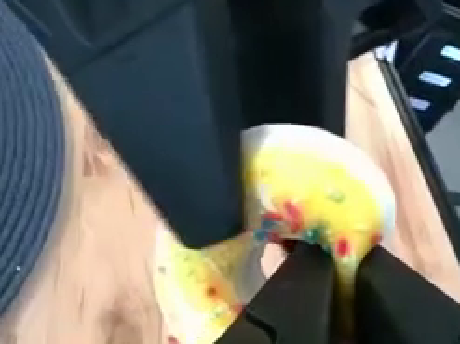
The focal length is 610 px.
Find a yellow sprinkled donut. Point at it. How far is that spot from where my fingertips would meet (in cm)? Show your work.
Where the fingertips would meet: pixel (350, 273), depth ~ 11.0 cm
Yellow sprinkled donut: pixel (317, 186), depth ~ 10.2 cm
Ahead = object depth - fingertip depth = 10.2 - 11.0 = -0.8 cm
Right of the fingertips ~ -0.6 cm
Down from the fingertips ~ -1.6 cm
Straight-line distance = sqrt(ahead**2 + right**2 + down**2) = sqrt((-0.8)**2 + (-0.6)**2 + (-1.6)**2) = 1.9 cm
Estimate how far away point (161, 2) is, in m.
0.093
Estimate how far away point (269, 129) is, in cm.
10.8
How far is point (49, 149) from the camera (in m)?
0.326
